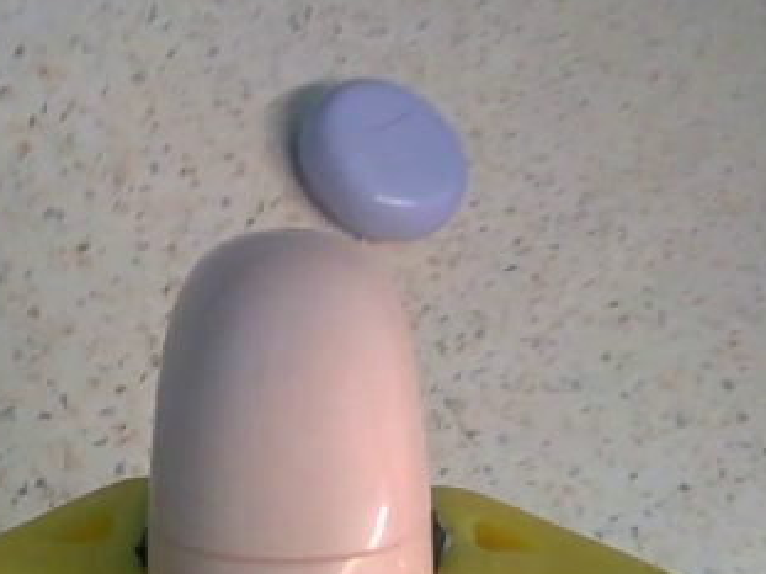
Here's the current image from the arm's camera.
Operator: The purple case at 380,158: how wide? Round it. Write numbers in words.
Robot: five centimetres
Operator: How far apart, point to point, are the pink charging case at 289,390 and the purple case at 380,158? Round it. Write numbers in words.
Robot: twenty centimetres
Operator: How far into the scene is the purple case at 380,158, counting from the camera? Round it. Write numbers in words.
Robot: twenty-six centimetres
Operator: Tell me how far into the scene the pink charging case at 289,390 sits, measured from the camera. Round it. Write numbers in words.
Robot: six centimetres
